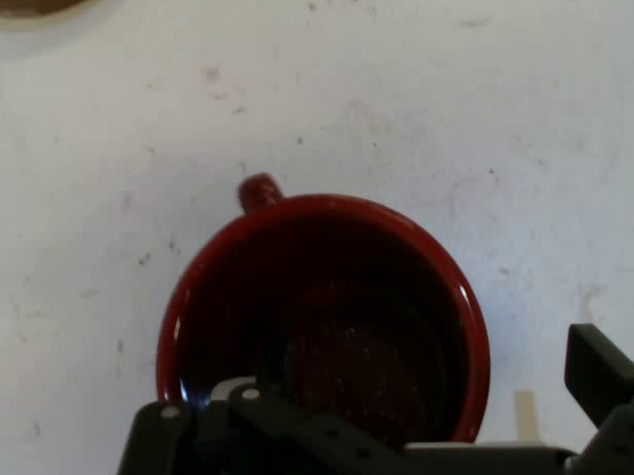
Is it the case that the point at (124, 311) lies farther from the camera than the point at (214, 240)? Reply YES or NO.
YES
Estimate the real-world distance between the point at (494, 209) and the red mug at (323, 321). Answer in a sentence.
The distance separating the point at (494, 209) and the red mug at (323, 321) is roughly 0.089 m.
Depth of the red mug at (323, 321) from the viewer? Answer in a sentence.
The red mug at (323, 321) appears at a camera distance of 0.268 m.
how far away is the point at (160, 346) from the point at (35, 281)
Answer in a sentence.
The distance from the point at (35, 281) to the point at (160, 346) is 0.145 m.
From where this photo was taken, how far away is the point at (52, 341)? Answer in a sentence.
From the look of it, the point at (52, 341) is 0.294 m from the camera.
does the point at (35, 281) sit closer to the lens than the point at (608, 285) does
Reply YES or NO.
NO
